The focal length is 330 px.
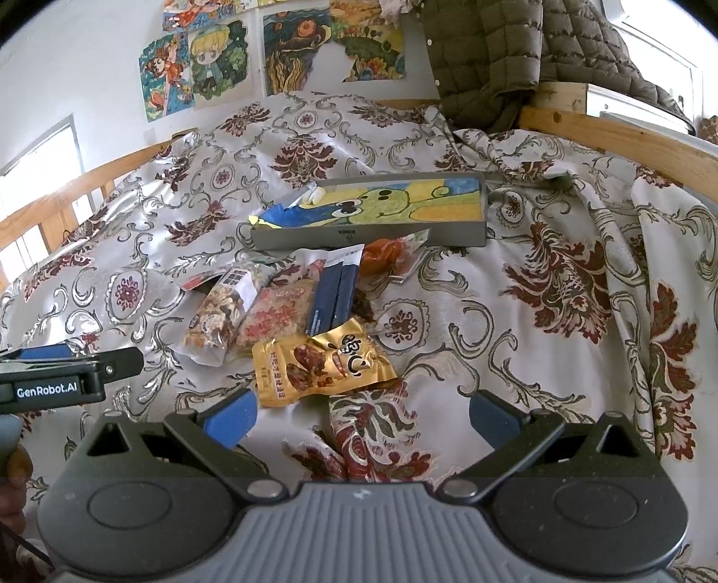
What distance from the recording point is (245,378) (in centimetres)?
27.6

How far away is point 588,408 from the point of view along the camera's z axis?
18.9 centimetres

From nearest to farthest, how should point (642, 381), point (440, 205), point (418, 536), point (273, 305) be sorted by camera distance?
1. point (418, 536)
2. point (642, 381)
3. point (273, 305)
4. point (440, 205)

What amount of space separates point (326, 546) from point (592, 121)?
2.197ft

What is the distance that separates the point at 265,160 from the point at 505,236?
22.76 inches

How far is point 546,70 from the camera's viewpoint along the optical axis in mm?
546

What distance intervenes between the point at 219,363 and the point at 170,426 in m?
0.23

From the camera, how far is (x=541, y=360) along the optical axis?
243 mm

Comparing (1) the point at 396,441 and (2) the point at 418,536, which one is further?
(1) the point at 396,441

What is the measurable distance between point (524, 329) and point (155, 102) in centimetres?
155.6

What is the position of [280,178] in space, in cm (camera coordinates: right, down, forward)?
(-18.8, -30.2, 69.8)

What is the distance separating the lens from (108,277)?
0.35 m

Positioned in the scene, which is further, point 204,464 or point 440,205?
point 440,205

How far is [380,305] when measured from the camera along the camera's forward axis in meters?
0.34

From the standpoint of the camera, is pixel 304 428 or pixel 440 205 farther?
pixel 440 205

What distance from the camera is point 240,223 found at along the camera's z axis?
54.8 cm

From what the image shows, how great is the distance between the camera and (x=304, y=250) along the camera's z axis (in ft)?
1.48

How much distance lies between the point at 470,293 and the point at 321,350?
6.58 inches

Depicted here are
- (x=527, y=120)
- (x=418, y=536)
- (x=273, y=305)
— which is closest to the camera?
(x=418, y=536)

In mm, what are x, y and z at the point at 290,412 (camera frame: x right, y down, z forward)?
(-53, 73, 228)

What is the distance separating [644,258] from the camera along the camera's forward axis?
237mm

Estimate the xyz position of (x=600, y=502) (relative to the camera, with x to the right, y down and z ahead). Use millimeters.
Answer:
(43, 35, 42)

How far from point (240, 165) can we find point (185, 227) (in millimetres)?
211
